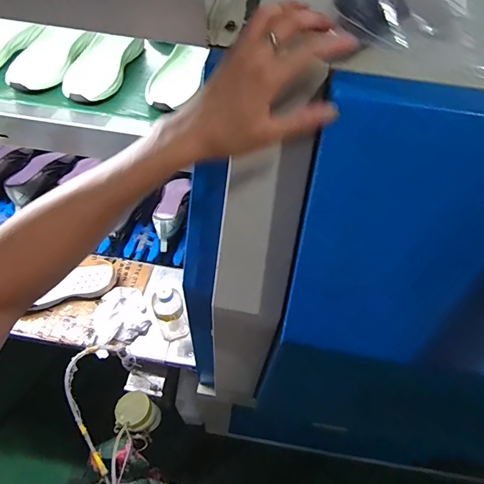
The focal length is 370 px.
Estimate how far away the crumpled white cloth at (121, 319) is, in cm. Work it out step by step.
Opposite edges: (91, 321), (151, 321)
Actual size ≈ 13.9 cm
Size in the image = 151 − 91 = 60 px
Depth = focal length × actual size ÷ size in the image = 370 × 13.9 ÷ 60 = 85.7 cm
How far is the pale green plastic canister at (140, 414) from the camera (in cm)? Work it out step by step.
Opposite edges: (114, 411), (160, 412)
Actual size ≈ 10.4 cm
Size in the image = √((160 − 114)² + (412 − 411)²) = 46 px
Depth = focal length × actual size ÷ size in the image = 370 × 10.4 ÷ 46 = 83.7 cm
